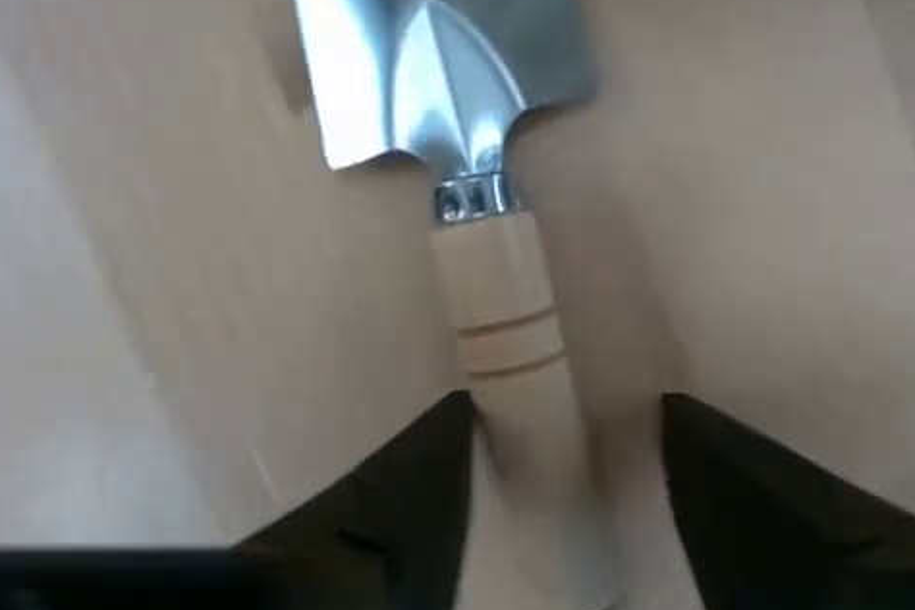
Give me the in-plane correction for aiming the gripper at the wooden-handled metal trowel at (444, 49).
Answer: 2.1cm to the left and 6.0cm up
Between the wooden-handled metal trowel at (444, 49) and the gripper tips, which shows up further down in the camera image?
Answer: the gripper tips
